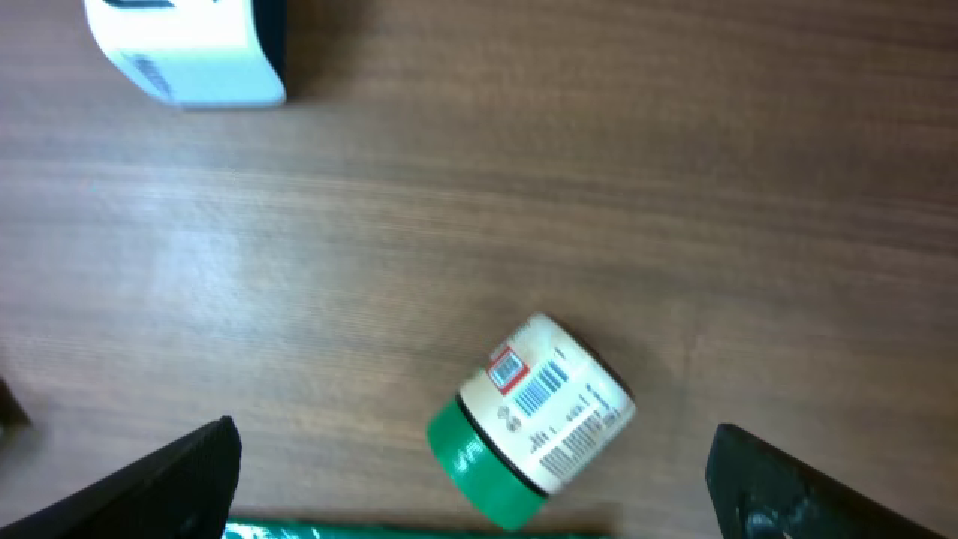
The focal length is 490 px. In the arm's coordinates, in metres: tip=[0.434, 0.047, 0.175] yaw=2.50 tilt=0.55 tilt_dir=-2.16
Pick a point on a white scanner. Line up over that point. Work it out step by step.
White scanner: at (198, 50)
Going straight down, the gripper lands at: (485, 376)
Offset right in the picture ≈ -0.150 m
Offset up in the picture ≈ 0.165 m
Picture right, in the arm's axes = (cos(yaw), sin(yaw)) = (cos(2.50), sin(2.50)) = (-0.801, 0.598)
Picture up, in the arm's axes = (-sin(yaw), cos(yaw)) = (-0.598, -0.801)
Move = offset right × picture right + offset up × picture up = -0.150 × (-0.801, 0.598) + 0.165 × (-0.598, -0.801) = (0.021, -0.222) m
Target = tip + move = (0.434, 0.047) + (0.021, -0.222) = (0.455, -0.175) m
Distance to move = √(0.021² + (-0.222)²) = 0.223 m
Lined up before the move (within 0.02 m)? 0.223 ≥ 0.02, so no
